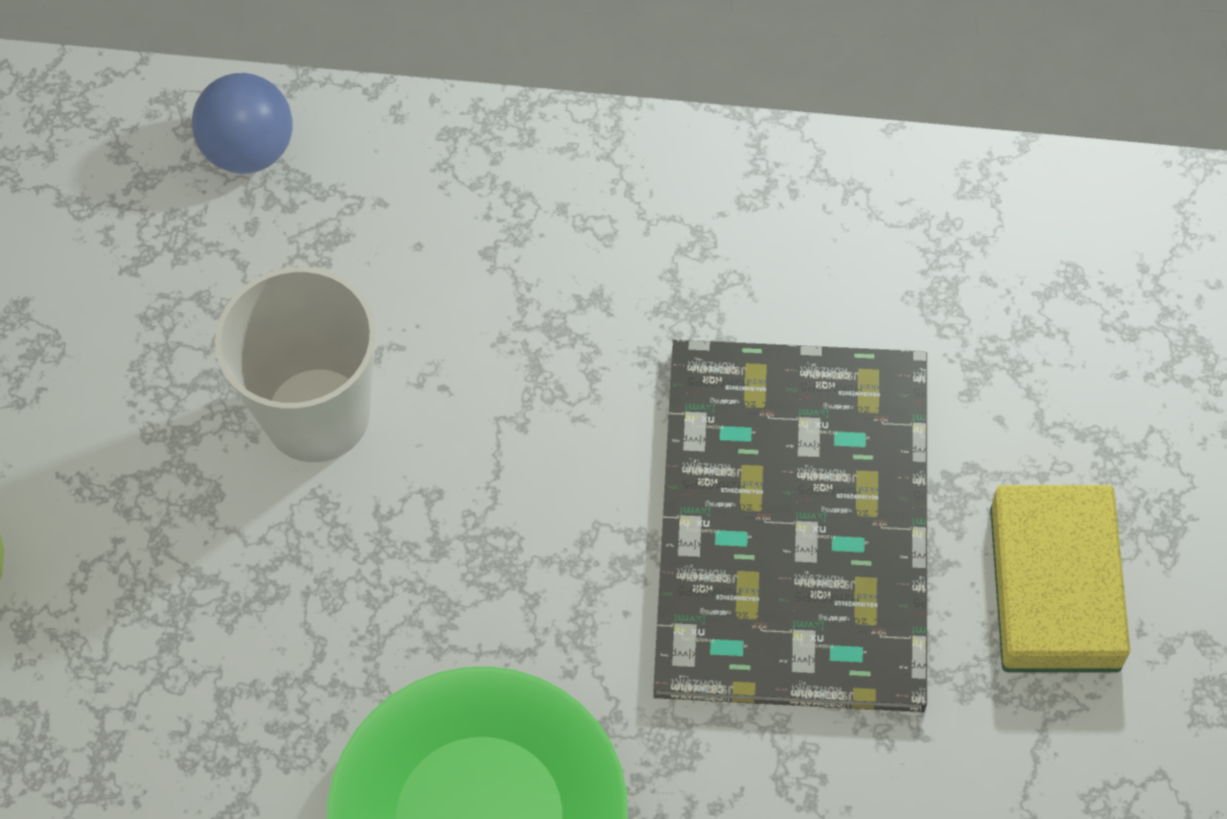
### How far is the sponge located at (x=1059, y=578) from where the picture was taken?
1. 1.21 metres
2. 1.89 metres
1

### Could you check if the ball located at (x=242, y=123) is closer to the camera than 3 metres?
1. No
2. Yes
2

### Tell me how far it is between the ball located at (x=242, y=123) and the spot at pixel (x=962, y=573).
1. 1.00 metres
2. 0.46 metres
2

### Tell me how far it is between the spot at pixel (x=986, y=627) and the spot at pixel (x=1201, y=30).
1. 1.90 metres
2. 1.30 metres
2

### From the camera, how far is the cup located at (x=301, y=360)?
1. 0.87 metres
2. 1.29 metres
2

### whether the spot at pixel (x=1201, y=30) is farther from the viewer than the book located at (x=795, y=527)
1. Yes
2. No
1

